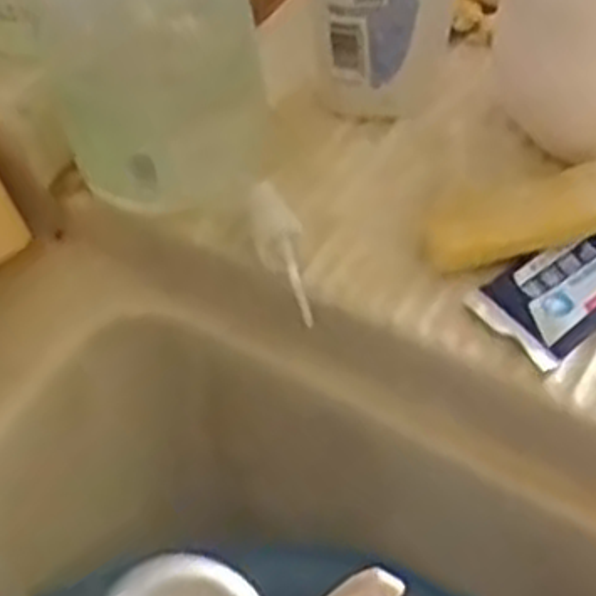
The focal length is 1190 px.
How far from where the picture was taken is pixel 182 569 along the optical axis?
0.321m

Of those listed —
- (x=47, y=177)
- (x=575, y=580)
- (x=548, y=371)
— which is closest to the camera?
(x=548, y=371)

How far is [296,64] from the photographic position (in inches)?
20.70

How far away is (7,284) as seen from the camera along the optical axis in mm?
521

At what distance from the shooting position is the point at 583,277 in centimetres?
44.8

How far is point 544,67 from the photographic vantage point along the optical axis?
449 millimetres

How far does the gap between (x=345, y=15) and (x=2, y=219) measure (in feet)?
0.549

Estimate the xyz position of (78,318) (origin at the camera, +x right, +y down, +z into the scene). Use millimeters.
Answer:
(-94, 8, 517)

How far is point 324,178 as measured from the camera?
1.647 feet

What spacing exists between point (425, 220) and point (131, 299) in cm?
13.5

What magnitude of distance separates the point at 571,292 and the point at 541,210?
0.127 ft

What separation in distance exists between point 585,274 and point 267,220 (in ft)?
0.407

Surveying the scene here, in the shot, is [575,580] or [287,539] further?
[287,539]

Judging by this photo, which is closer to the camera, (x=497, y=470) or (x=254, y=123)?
(x=497, y=470)

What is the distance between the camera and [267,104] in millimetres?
511

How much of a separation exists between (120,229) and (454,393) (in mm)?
175

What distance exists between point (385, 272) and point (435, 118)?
0.089m

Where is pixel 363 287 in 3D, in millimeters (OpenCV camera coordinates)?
(25, -4, 462)

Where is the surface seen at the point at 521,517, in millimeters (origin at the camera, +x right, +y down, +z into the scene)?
(88, 86, 468)

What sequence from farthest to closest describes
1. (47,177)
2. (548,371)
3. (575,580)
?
(47,177) → (575,580) → (548,371)

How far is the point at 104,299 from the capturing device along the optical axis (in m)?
0.521

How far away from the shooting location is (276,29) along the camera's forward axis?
523mm
